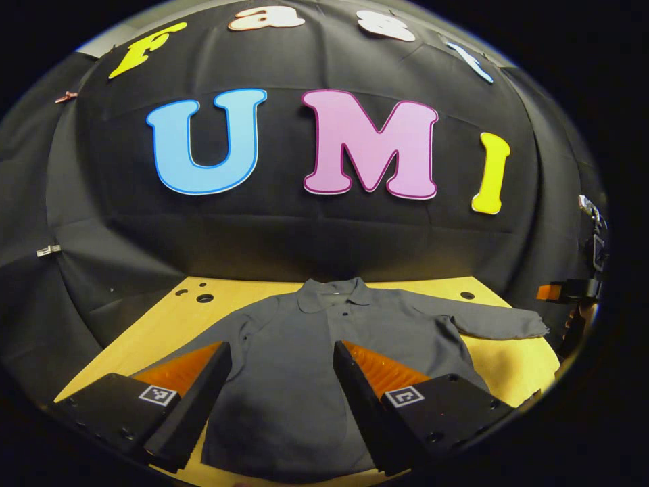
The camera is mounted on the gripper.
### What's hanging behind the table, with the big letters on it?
a black cloth backdrop

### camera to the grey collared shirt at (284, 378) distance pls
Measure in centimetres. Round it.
29 cm.

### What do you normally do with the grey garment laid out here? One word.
wear

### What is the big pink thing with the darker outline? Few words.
a letter M

